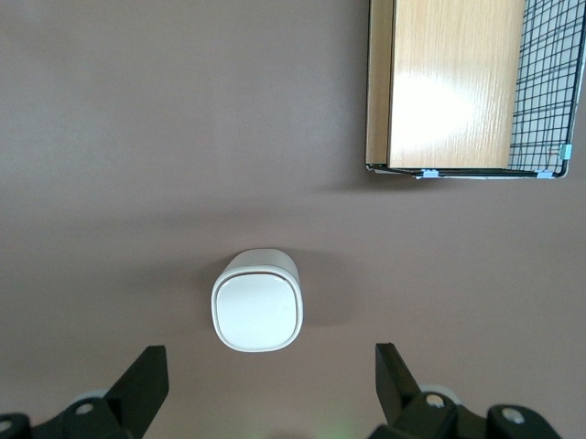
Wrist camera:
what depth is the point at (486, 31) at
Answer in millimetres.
About 438 millimetres.

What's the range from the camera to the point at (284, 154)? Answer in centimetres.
About 60.7 centimetres.

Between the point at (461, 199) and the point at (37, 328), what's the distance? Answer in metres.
roughly 0.820 metres

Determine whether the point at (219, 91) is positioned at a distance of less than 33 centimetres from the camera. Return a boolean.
False

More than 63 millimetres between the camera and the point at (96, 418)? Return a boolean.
True

